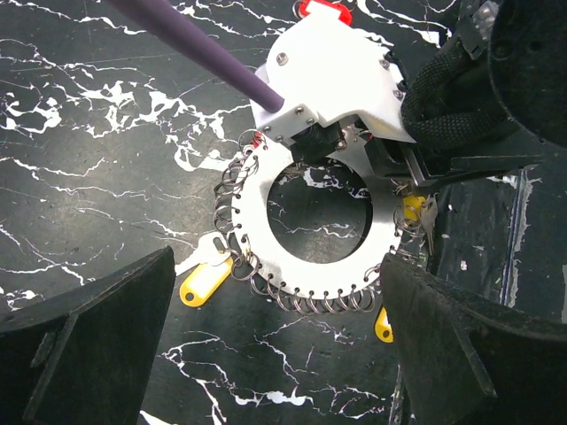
- Claim one: the yellow tag at 204,281 sits left of the key at 430,210. Claim two: the yellow tag at 204,281 sits right of the key at 430,210. Which claim is true, the second claim or the first claim?
(1) the second claim
(2) the first claim
- 2
- In a mirrored copy of the camera image, which side of the key at 430,210 would the yellow tag at 204,281 appear on: left or right?
(1) right
(2) left
- 1
